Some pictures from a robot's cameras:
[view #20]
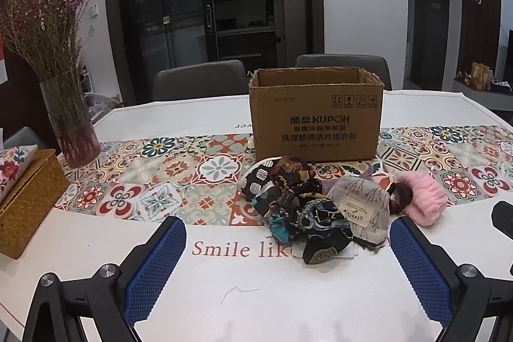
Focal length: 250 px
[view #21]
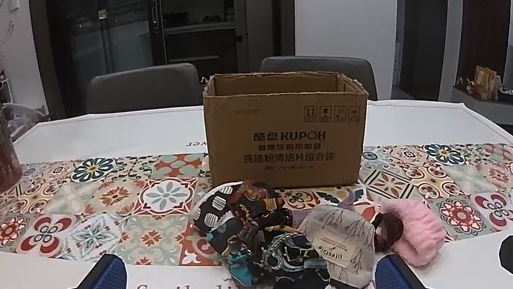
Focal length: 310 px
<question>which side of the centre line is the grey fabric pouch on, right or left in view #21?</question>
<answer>Right</answer>
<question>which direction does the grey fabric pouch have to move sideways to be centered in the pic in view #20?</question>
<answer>Left</answer>
